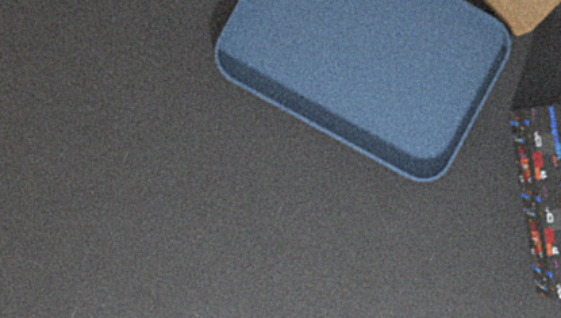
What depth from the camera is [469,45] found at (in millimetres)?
1251

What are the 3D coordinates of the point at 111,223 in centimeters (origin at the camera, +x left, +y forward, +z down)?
(17.3, 124.1, 6.6)

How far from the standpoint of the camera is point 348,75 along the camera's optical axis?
1246 mm

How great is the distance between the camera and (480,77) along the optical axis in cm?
125.2

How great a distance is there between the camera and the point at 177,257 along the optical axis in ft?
4.08

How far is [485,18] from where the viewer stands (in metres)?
1.24

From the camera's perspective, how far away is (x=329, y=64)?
4.085 feet

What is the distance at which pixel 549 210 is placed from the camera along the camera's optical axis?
118.8cm

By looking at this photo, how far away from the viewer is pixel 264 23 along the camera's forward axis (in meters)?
1.24

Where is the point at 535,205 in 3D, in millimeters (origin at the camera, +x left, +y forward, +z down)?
(-258, 1203, 46)

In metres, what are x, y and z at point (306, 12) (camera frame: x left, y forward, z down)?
(-0.027, 1.243, -0.151)

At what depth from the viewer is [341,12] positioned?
4.085 ft
